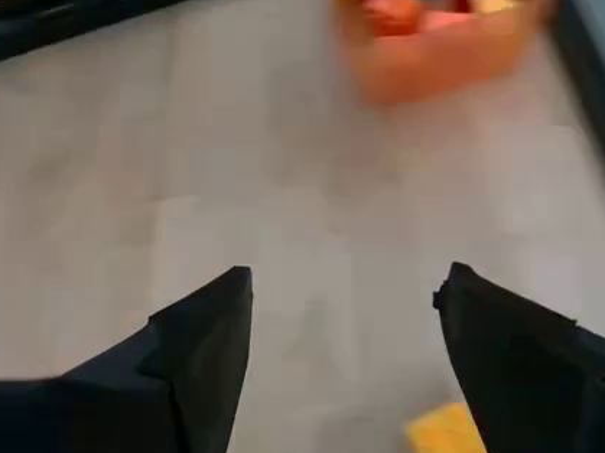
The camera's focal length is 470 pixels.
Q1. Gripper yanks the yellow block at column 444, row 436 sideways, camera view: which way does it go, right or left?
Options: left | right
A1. left

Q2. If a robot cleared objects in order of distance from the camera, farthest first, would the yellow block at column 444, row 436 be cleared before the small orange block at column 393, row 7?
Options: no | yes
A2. no

